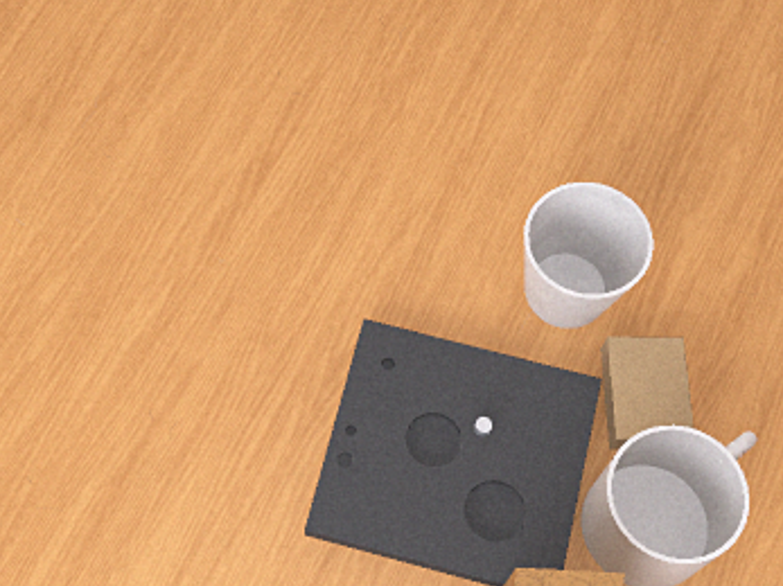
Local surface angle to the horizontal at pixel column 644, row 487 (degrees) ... 0
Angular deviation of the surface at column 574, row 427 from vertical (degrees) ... 90
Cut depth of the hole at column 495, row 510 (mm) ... 7
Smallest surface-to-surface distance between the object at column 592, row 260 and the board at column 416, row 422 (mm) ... 36
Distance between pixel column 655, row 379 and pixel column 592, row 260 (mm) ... 110
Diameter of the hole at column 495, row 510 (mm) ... 44
